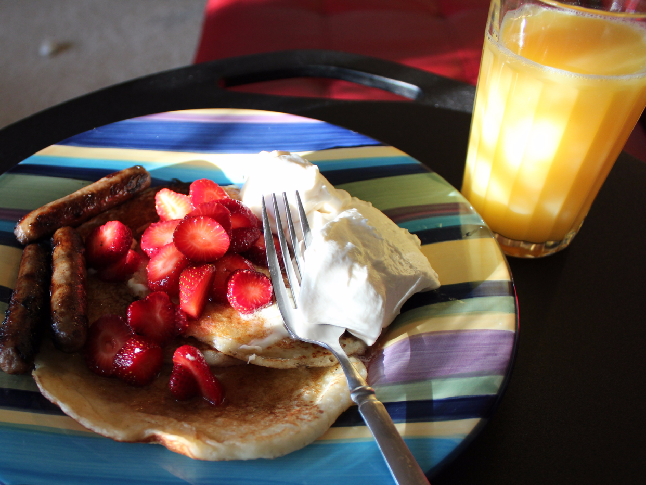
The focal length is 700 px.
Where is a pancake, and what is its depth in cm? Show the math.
Pixel: (193, 421)
Endpoints: (40, 390), (338, 416)
Apparent size = sqrt((338 - 40)^2 + (416 - 390)^2) = 299 px
Actual size ≈ 13.3 cm
Depth = focal length * actual size / apparent size = 700 * 13.3 / 299 = 31.1 cm
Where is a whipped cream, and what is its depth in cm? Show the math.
Pixel: (343, 250)
Endpoints: (261, 153), (397, 314)
Apparent size = sqrt((397 - 261)^2 + (314 - 153)^2) = 211 px
Actual size ≈ 10.2 cm
Depth = focal length * actual size / apparent size = 700 * 10.2 / 211 = 33.8 cm
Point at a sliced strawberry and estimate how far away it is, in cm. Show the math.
Pixel: (105, 343)
Endpoints: (94, 372), (116, 315)
Apparent size = sqrt((116 - 94)^2 + (372 - 315)^2) = 61 px
Actual size ≈ 2.9 cm
Depth = focal length * actual size / apparent size = 700 * 2.9 / 61 = 33.3 cm
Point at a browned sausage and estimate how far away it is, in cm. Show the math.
Pixel: (82, 204)
Endpoints: (16, 234), (149, 174)
Apparent size = sqrt((149 - 16)^2 + (234 - 174)^2) = 146 px
Actual size ≈ 8.0 cm
Depth = focal length * actual size / apparent size = 700 * 8.0 / 146 = 38.4 cm
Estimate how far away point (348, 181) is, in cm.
41.0
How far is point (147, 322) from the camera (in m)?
0.340
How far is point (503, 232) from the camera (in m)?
0.399
